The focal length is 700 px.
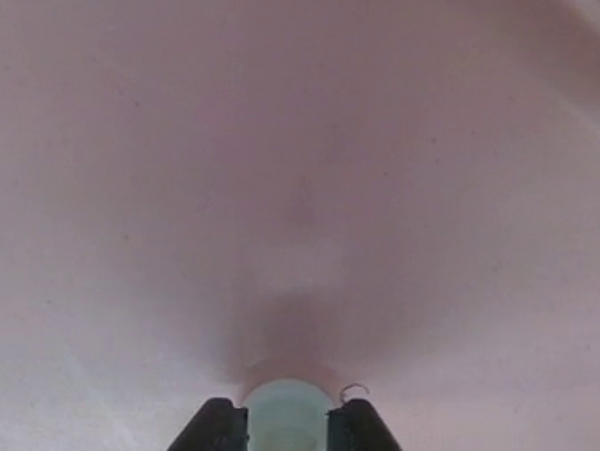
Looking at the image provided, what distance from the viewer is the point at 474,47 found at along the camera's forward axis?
8.9 cm

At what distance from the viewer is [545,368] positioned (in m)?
0.107

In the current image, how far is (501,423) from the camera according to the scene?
0.361 feet

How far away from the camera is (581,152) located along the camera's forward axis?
0.310ft

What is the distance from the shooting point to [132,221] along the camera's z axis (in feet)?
0.317

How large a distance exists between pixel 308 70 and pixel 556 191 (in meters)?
0.038

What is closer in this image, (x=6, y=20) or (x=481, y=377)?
(x=6, y=20)

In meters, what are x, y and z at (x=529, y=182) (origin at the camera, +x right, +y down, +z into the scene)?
(0.031, -0.006, 0.096)

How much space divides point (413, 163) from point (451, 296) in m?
0.021

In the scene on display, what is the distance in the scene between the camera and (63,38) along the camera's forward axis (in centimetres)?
8.7

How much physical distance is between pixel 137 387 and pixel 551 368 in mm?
63

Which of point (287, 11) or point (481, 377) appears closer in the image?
point (287, 11)

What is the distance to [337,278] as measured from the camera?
0.101 m

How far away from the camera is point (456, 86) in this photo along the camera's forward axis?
3.57 inches

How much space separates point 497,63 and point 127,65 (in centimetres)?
4.8

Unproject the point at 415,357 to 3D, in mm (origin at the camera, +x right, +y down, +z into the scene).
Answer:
(17, 20, 106)

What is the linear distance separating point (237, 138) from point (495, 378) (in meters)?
0.053

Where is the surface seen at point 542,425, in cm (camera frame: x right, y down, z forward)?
(3.8, 3.1, 11.0)

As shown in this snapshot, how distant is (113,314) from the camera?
4.01 inches

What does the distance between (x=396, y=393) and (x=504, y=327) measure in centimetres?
1.9
